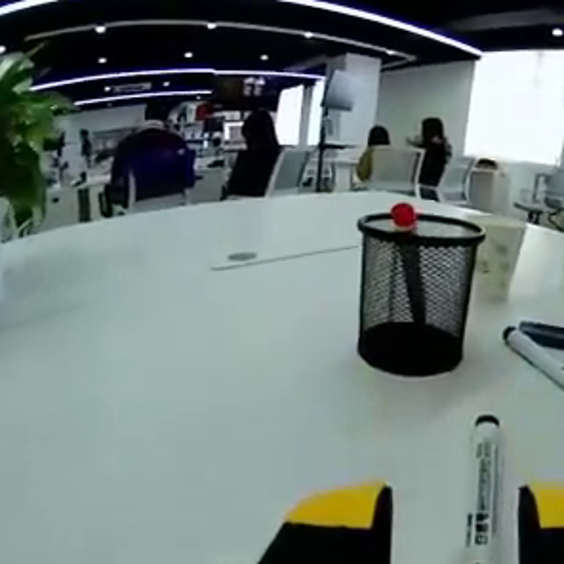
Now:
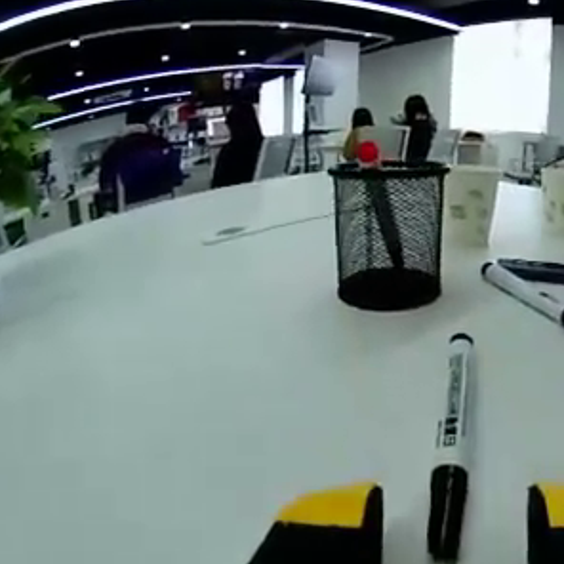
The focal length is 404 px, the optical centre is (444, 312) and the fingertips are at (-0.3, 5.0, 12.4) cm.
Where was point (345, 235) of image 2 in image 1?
[370, 287]
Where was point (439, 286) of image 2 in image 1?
[461, 350]
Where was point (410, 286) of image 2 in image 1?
[433, 348]
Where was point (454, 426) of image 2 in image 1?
[485, 523]
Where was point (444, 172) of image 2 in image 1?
[479, 240]
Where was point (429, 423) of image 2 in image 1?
[455, 510]
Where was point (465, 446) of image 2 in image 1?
[495, 545]
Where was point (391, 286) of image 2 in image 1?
[413, 345]
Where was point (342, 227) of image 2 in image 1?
[367, 280]
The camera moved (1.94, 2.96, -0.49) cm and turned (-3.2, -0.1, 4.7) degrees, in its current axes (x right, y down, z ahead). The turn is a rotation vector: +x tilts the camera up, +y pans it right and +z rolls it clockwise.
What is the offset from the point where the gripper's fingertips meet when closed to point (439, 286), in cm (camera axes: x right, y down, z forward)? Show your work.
Same point in image 1: (461, 350)
Lens distortion: small
Corrected for the turn = (461, 350) rotated by (3.2, 0.1, -4.7) degrees = (464, 326)
Disparity in y = 326 - 286 = 40 px
Pixels from centre = 326 - 312 = 14 px
Depth = (focal length * move down - pixels from centre * move ahead) / disparity = (404 * 2.96 - 14 * (-0.49)) / 40 = (1195.84 - (-6.86)) / 40 = 1202.7 / 40 = 30.1 cm
Right of the camera = (x - centre x) * depth / focal length = (439 - 444) * 30.1 / 404 = -0.4 cm
Down from the camera = (y - centre y) * depth / focal length = (286 - 312) * 30.1 / 404 = -1.9 cm
From the fingertips = (right, down, depth) - fingertips = (-0.4, -1.9, 30.1) - (-0.3, 5.0, 12.4) = (-0.1, -6.9, 17.7) cm
Between the fingers? no
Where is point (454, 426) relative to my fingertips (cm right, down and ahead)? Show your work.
Same point in image 1: (485, 523)
Lens distortion: too large to triangulate
Depth by eye: about 16.0 cm
Right of the camera: about 0.4 cm
Down from the camera: about 4.7 cm
From the fingertips = (right, down, depth) - fingertips = (0.4, 4.7, 16.0) - (-0.3, 5.0, 12.4) = (0.7, -0.3, 3.6) cm
Between the fingers? no
